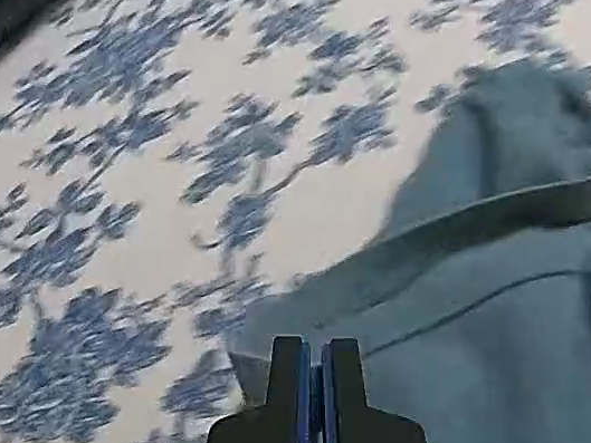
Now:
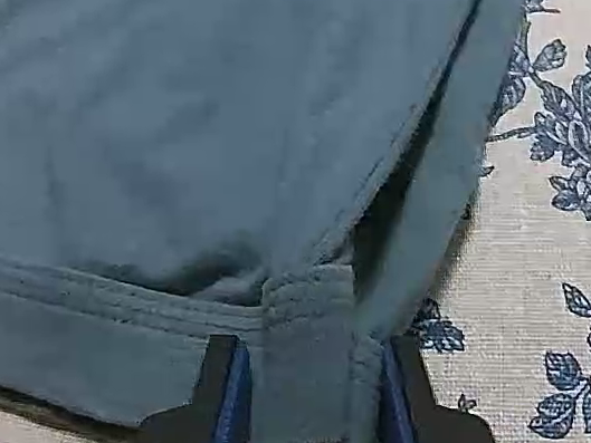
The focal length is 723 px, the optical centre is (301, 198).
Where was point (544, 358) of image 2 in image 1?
out of view
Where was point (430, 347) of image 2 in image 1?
out of view
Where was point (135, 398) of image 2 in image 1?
out of view
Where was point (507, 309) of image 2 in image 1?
out of view
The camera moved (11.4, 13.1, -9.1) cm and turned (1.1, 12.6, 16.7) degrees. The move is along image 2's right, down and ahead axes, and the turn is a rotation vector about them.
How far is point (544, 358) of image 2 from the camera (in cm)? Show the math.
Same point in image 1: out of view, so can't triangulate
Depth by eye ≈ 11.4 cm
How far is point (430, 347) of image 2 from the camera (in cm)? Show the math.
Same point in image 1: out of view, so can't triangulate
Depth by eye ≈ 12.1 cm
